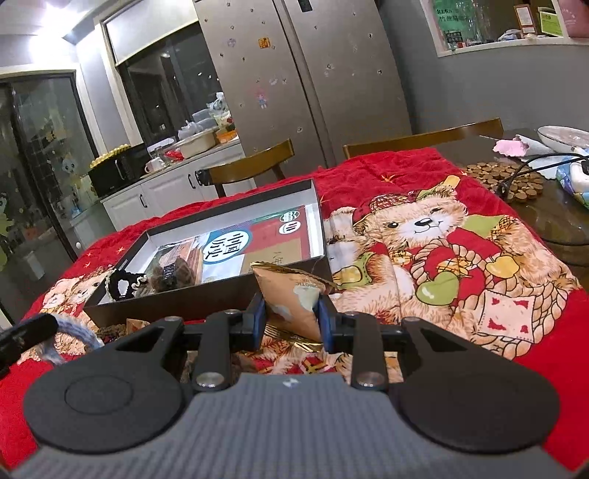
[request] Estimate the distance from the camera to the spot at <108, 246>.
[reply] About 24.3 inches.
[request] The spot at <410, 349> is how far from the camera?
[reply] About 2.9 inches.
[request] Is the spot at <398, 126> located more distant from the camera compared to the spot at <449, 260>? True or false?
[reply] True.
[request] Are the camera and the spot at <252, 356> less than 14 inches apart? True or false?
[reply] True.
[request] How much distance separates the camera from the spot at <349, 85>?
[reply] About 48.9 inches.
